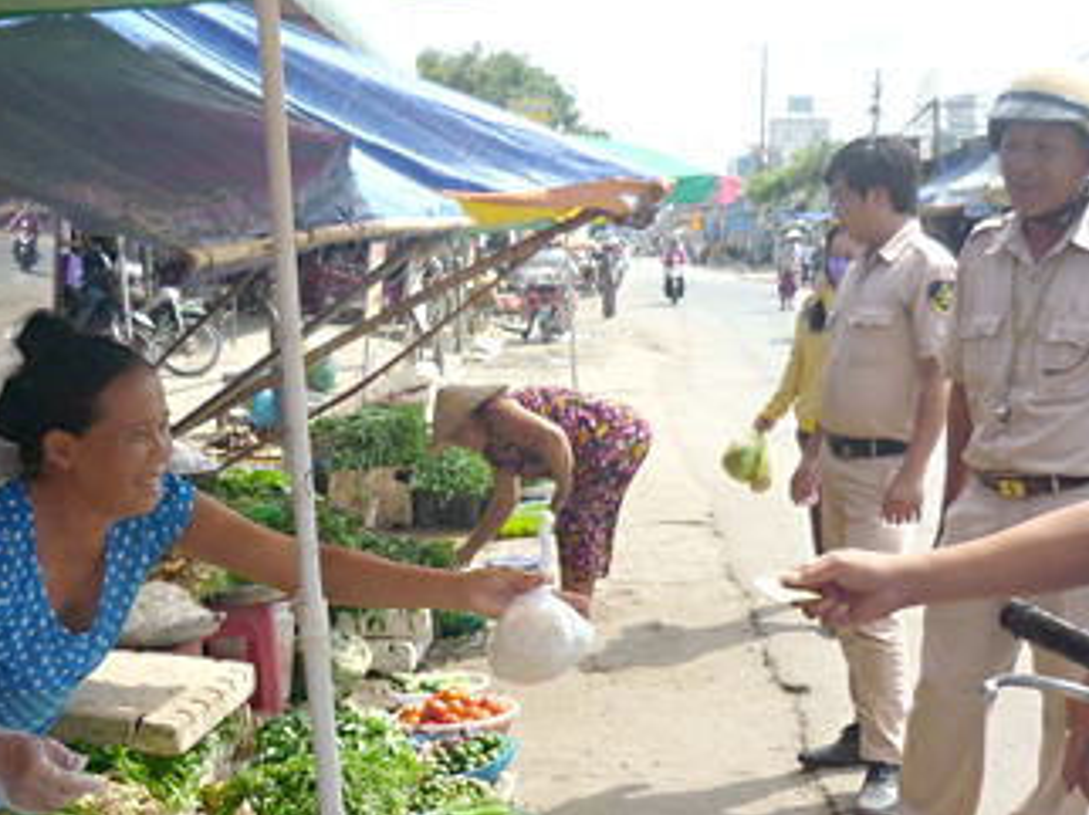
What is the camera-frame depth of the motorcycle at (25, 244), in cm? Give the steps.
Edges: (25, 217), (25, 272)
Actual span across the view ≈ 33.8 cm
Apparent span = 272 - 217 = 55 px
Focal length ≈ 1240 px
Distance = focal length × actual span / apparent span = 1240 × 33.8 / 55 = 762.0 cm
